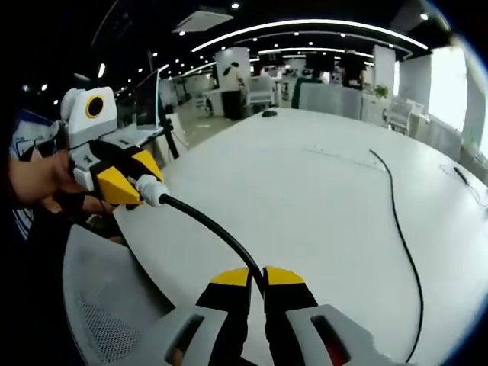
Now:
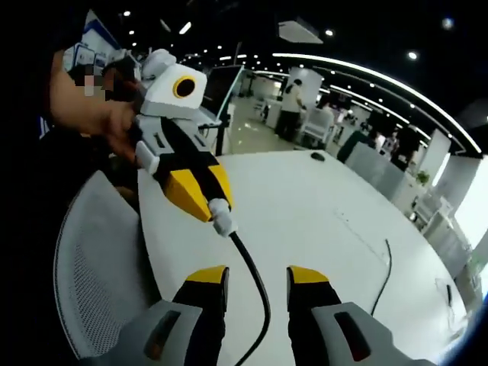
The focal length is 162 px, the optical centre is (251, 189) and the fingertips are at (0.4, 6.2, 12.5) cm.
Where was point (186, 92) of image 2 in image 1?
[98, 109]
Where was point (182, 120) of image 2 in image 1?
[107, 135]
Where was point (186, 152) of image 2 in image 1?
[111, 155]
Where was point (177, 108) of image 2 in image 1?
[97, 127]
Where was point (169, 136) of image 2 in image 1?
[96, 151]
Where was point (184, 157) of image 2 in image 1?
[110, 160]
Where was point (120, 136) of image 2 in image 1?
[67, 179]
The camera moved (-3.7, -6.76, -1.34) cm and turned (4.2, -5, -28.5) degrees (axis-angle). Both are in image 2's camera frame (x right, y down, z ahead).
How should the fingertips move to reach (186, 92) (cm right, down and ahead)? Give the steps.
In image 1: (98, 109)
Lens distortion: too large to triangulate
Estimated depth ≈ 13.3 cm
Right of the camera ≈ -6.6 cm
Down from the camera ≈ -9.9 cm
Offset = (right, down, depth) - fingertips = (-6.6, -9.9, 13.3) - (0.4, 6.2, 12.5) = (-7.0, -16.1, 0.8) cm
Between the fingers? no
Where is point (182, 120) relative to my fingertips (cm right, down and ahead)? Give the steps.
In image 1: (107, 135)
Lens distortion: too large to triangulate
Estimated depth ≈ 16.1 cm
Right of the camera ≈ -7.9 cm
Down from the camera ≈ -7.9 cm
Offset = (right, down, depth) - fingertips = (-7.9, -7.9, 16.1) - (0.4, 6.2, 12.5) = (-8.3, -14.1, 3.6) cm
Between the fingers? no
